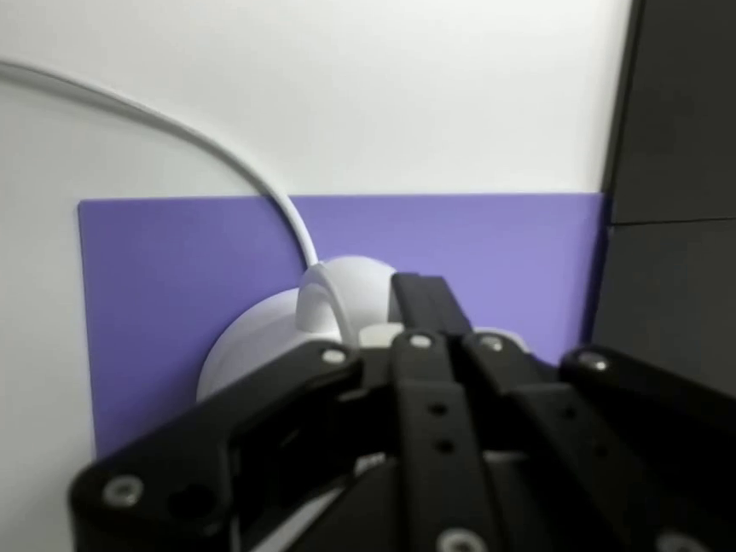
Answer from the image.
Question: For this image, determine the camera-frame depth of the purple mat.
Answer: 34 cm

